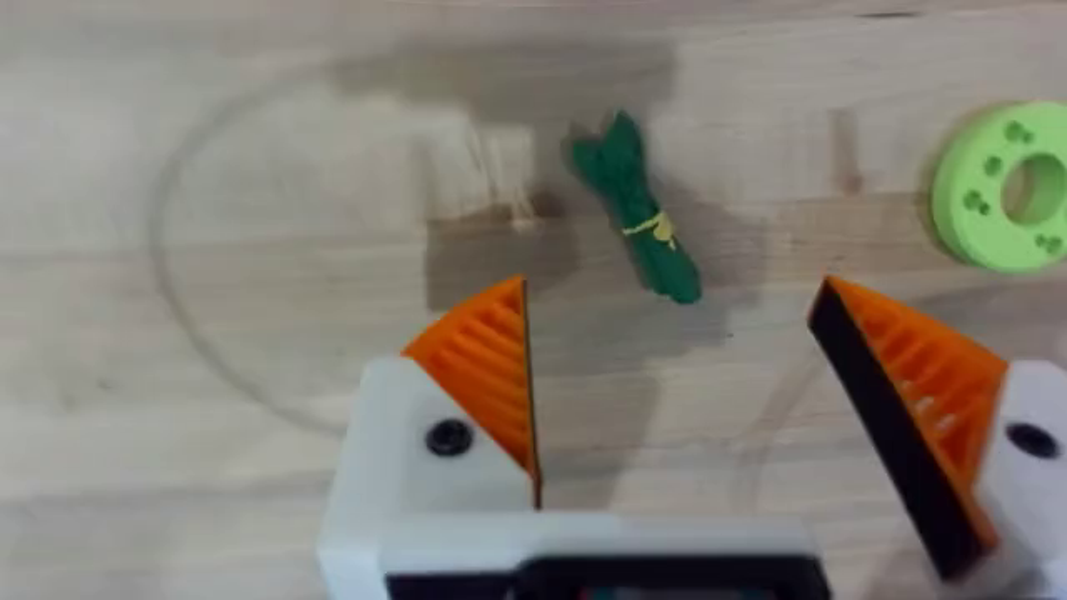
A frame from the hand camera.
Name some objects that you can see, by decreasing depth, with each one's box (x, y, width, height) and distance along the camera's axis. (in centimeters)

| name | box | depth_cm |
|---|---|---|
| light green plastic ring | [932, 102, 135, 171] | 32.8 |
| green cloth bundle | [570, 112, 132, 191] | 32.6 |

